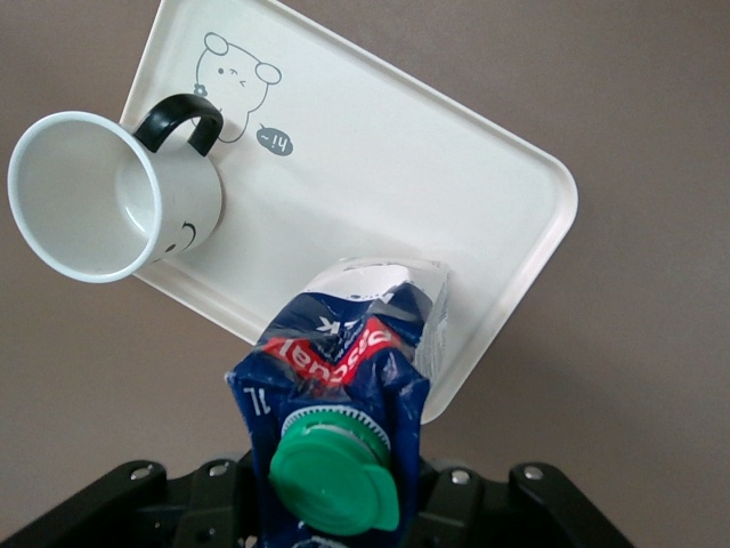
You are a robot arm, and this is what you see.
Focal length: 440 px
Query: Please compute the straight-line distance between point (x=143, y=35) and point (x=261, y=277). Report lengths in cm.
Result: 18.9 centimetres
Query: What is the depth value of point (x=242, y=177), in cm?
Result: 32.0 centimetres
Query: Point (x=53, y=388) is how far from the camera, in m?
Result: 0.390 metres
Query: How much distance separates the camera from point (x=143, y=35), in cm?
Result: 30.8 centimetres
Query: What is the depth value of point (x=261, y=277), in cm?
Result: 33.7 centimetres
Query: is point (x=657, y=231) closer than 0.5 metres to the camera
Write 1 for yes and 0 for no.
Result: 1
